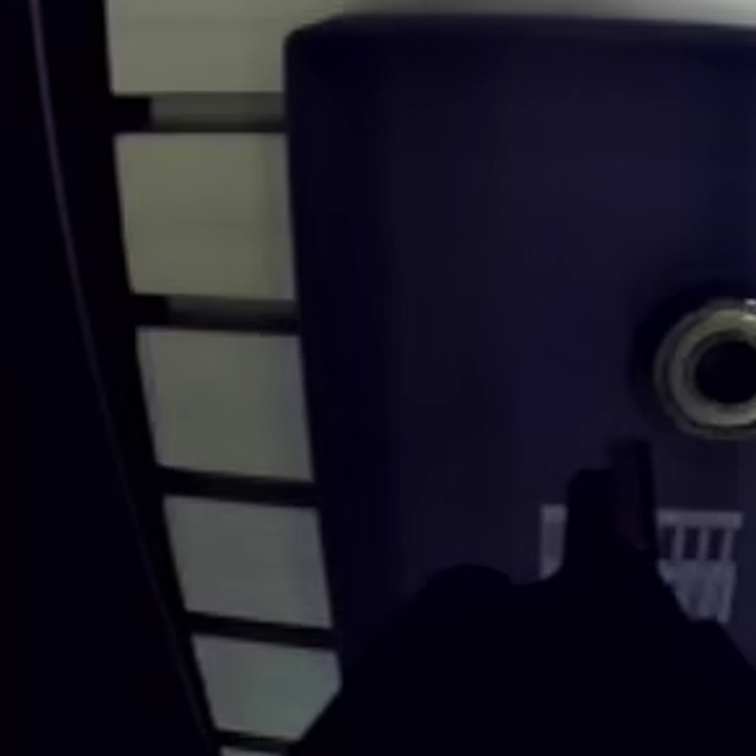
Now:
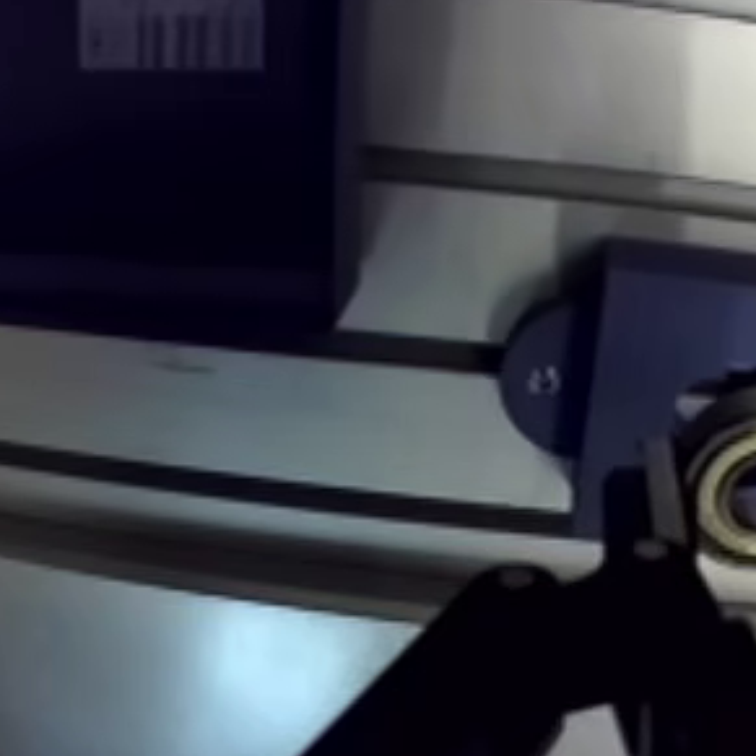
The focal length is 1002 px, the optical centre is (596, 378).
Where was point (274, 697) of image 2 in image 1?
out of view
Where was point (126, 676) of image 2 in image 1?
out of view
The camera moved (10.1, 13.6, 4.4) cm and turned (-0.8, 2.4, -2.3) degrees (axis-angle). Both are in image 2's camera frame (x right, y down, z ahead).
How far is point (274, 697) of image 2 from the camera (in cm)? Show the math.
In image 1: out of view, so can't triangulate
Depth by eye ≈ 29.9 cm
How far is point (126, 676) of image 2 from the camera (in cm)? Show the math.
In image 1: out of view, so can't triangulate
Depth by eye ≈ 29.7 cm
